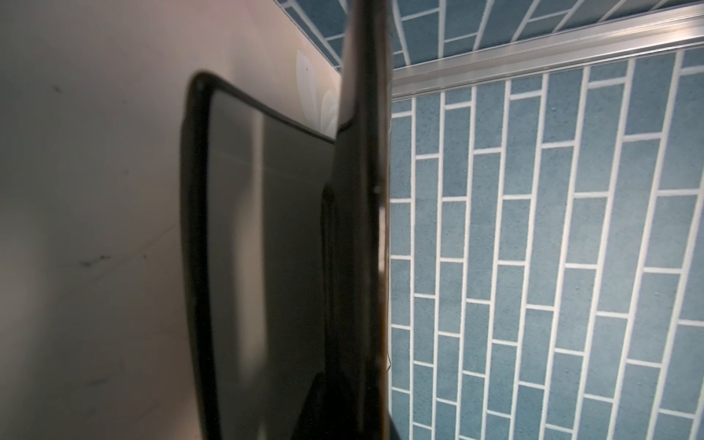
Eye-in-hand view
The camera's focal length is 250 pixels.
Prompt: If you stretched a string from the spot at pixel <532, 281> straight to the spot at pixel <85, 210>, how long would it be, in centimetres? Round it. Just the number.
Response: 47

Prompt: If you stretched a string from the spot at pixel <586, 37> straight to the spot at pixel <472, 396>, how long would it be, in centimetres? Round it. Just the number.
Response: 50

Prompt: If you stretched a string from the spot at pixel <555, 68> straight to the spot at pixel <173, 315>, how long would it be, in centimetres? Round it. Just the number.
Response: 46

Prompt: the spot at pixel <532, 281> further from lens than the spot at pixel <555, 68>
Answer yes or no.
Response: Yes

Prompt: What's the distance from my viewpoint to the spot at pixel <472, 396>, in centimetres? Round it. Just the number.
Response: 43

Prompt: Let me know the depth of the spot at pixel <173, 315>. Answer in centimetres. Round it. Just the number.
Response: 8

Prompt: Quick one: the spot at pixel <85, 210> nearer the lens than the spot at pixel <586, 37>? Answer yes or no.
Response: Yes

